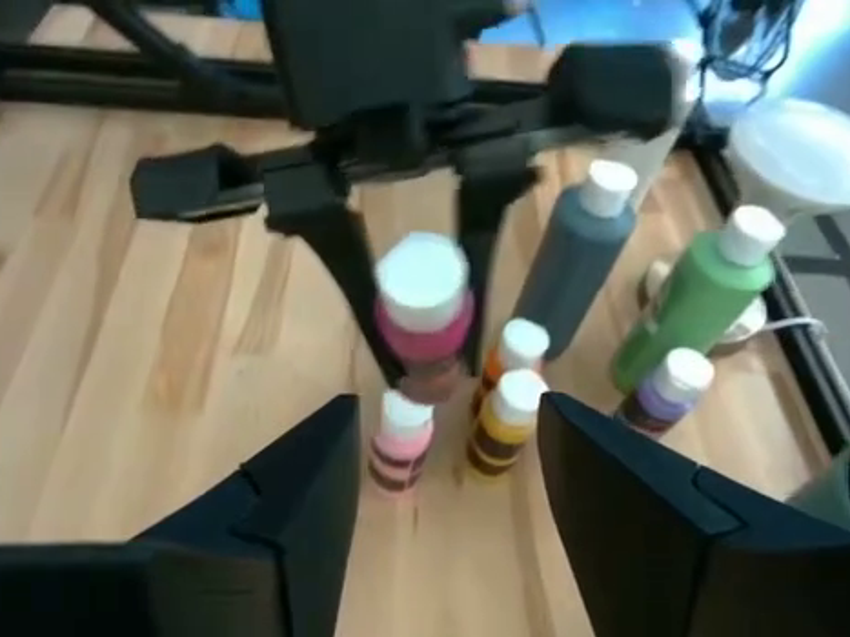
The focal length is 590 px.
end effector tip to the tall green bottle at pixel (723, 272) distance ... 287 mm.
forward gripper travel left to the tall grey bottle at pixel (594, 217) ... 251 mm.
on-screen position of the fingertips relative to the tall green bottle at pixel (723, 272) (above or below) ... Below.
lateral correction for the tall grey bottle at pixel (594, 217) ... Right.
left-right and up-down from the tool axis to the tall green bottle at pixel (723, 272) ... Right: 170 mm, down: 35 mm.
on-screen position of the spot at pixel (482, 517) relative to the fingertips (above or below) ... Below.
